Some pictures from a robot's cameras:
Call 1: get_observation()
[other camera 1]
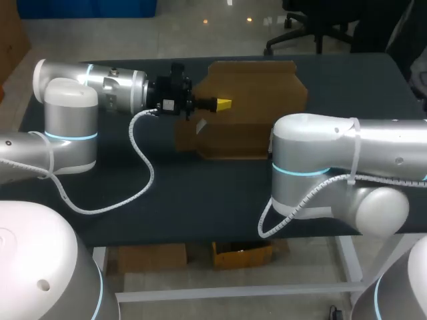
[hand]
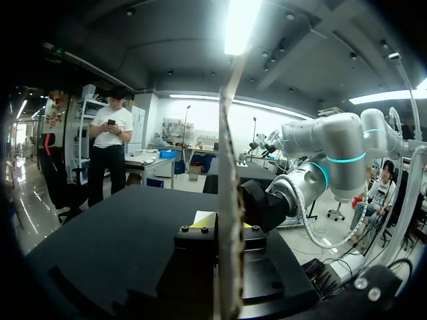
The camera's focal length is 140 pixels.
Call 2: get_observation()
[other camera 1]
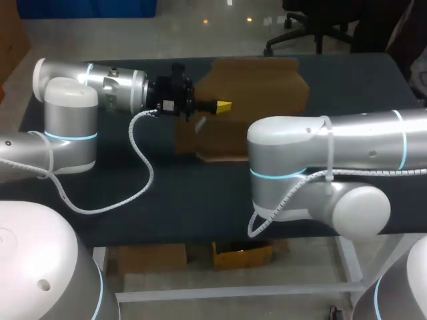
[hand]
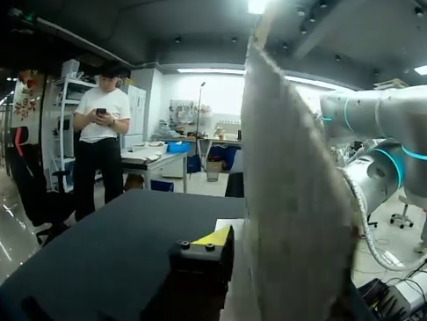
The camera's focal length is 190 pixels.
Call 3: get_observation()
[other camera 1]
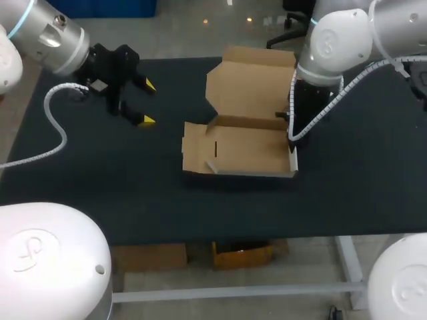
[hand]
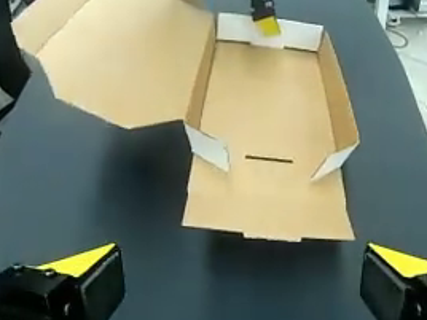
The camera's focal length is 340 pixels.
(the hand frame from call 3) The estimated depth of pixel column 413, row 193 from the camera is 0.33 m.
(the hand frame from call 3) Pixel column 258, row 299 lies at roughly 0.31 m from the camera.
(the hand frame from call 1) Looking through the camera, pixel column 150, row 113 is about 3.96 m away.
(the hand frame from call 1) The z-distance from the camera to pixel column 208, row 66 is 3.43 m.
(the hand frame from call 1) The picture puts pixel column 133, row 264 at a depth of 0.21 m.
